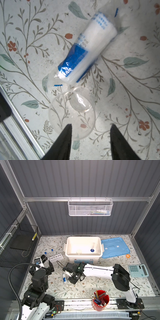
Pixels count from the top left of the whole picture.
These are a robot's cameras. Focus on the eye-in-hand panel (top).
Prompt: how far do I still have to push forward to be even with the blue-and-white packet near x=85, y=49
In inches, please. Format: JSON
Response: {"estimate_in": 1.6}

